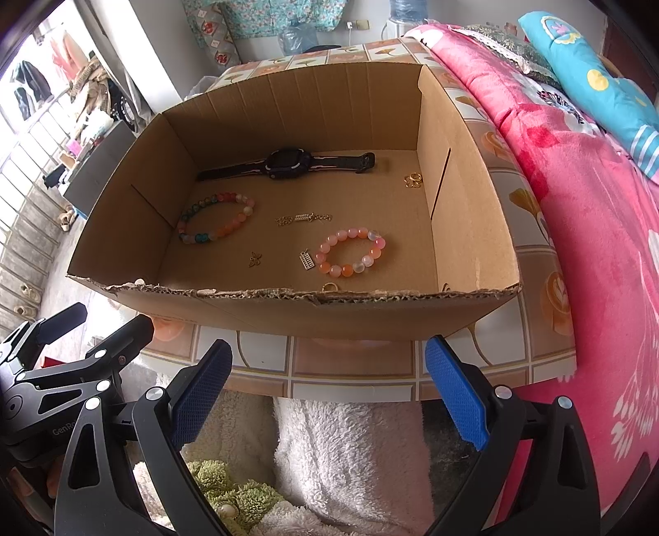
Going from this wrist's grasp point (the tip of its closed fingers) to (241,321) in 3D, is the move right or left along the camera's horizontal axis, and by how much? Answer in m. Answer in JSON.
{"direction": "left", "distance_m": 0.056}

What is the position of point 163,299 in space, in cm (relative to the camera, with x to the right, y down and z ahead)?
(-9.3, 1.5, 12.1)

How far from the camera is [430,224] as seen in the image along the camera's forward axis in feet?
0.720

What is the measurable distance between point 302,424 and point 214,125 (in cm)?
32.6

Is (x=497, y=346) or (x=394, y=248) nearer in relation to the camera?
(x=497, y=346)

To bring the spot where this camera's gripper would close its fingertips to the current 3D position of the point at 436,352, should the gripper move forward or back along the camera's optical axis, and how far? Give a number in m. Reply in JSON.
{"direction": "back", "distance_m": 0.033}

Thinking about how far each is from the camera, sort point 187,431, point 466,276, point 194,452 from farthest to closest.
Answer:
1. point 194,452
2. point 466,276
3. point 187,431

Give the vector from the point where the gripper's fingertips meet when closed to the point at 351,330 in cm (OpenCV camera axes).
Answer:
(1.4, -0.2, 1.9)

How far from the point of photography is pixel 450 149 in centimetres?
14.5

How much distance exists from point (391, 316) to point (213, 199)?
253mm

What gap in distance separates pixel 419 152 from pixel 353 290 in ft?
0.570

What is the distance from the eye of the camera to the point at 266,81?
19.7 cm

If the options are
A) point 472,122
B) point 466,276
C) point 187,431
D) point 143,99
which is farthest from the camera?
point 143,99

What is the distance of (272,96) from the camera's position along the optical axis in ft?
0.702

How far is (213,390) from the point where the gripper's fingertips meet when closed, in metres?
0.065

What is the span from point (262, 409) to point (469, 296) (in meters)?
0.249

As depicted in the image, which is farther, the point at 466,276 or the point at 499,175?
the point at 499,175

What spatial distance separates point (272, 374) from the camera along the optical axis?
0.615 ft

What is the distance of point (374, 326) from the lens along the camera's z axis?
0.443 ft

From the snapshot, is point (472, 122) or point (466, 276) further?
point (472, 122)

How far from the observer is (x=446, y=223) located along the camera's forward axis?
17.1 cm

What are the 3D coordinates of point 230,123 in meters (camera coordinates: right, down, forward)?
(-0.113, -0.173, 0.242)

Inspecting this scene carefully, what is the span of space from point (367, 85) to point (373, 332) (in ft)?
0.738

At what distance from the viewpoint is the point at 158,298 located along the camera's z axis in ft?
0.394

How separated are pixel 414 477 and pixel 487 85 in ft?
1.788

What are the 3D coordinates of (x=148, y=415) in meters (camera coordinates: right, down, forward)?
(-0.053, 0.042, 0.052)

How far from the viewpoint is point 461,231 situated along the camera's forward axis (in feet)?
0.451
